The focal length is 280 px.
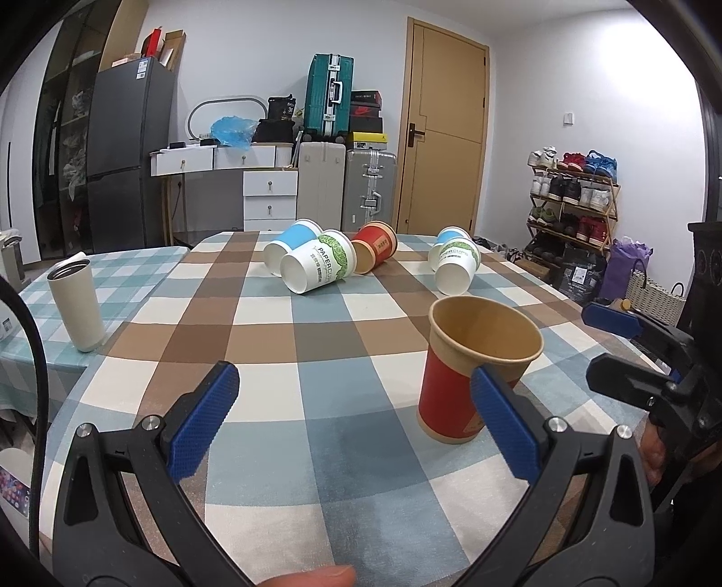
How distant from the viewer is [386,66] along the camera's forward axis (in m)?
1.866

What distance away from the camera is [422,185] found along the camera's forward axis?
94.51 inches

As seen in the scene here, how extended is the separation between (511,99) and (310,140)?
6.852ft

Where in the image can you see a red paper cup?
(469, 366)

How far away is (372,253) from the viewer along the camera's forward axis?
1.344 ft

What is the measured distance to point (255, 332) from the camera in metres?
0.268

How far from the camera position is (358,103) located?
167.8cm

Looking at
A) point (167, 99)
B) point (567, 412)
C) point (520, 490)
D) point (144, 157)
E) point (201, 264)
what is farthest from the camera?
point (167, 99)

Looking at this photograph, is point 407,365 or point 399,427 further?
point 407,365

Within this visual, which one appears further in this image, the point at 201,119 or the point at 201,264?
the point at 201,119

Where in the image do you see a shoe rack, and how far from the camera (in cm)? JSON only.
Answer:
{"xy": [568, 199], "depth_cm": 132.4}

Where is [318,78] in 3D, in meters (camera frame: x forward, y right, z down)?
(1.441, -0.234, -1.352)

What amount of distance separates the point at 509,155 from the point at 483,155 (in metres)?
0.337

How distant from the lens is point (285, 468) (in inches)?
5.41

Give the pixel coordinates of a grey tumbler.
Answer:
(76, 305)

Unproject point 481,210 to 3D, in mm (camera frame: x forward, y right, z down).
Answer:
(2660, 1346, -792)

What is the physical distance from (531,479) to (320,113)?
1.913 meters

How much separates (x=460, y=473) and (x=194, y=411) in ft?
0.515

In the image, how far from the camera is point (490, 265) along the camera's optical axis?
53.9cm

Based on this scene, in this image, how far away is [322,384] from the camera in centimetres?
21.2
